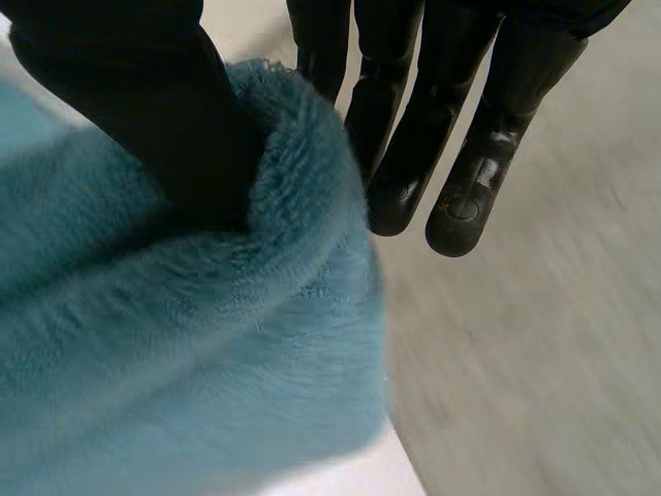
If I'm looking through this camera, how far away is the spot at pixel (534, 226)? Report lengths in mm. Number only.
571

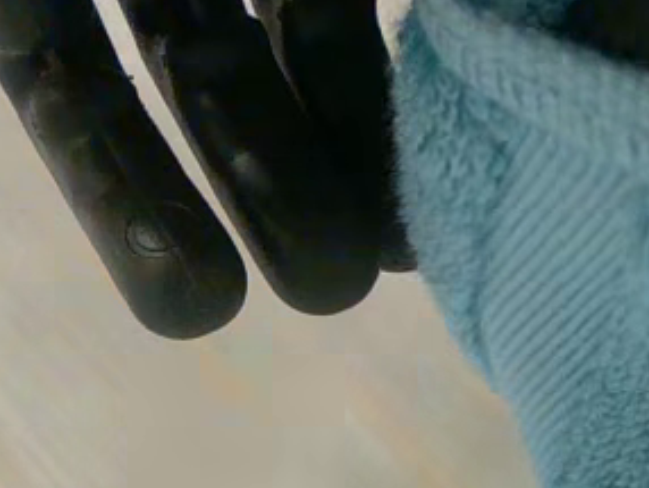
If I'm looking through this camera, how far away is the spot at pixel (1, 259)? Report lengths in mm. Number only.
621

